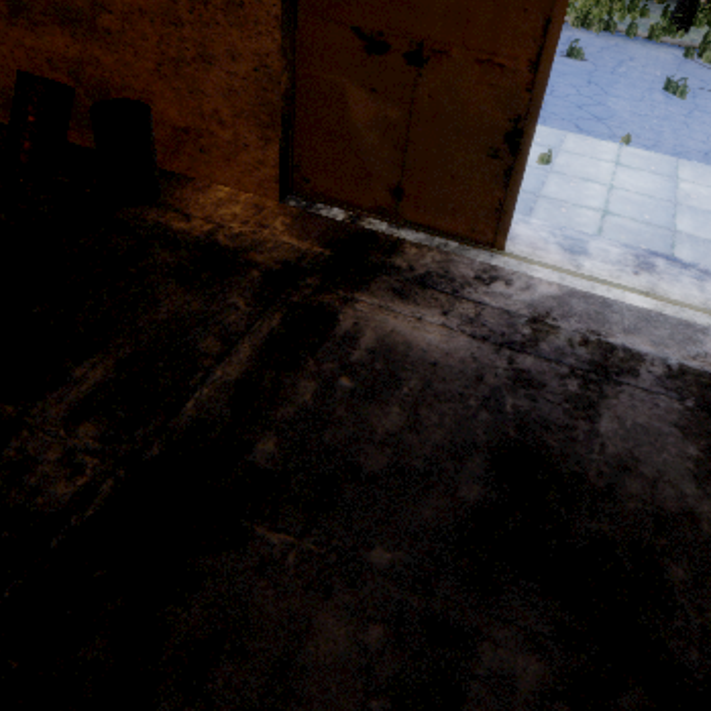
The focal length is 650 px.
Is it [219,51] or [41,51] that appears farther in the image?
[41,51]

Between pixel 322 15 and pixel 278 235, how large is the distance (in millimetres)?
2337

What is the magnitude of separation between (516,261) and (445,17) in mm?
2676

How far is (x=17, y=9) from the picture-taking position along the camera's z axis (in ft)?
25.7

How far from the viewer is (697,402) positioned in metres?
5.79

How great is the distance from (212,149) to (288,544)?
529cm

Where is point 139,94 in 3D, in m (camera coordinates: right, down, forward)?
(-2.56, -3.13, 7.85)

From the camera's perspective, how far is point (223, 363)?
18.7ft

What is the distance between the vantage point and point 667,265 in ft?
26.8

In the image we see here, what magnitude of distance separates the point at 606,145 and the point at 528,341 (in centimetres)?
696

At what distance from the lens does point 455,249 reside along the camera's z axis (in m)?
7.47

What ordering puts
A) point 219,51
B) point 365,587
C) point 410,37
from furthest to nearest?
point 219,51
point 410,37
point 365,587

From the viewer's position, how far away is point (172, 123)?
7909 mm

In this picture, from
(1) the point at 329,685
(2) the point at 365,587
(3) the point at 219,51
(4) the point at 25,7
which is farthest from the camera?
(4) the point at 25,7

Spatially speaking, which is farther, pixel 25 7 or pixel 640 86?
pixel 640 86

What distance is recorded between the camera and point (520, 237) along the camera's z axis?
8173mm

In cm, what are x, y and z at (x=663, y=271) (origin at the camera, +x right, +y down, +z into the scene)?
(384, -105, 790)

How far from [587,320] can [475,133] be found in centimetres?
230

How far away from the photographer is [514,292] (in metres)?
6.90

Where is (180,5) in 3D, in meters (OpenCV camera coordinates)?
(-1.85, -3.75, 6.97)

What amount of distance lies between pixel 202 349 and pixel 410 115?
11.2 feet

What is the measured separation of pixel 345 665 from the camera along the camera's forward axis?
12.5ft

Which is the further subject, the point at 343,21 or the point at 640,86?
the point at 640,86
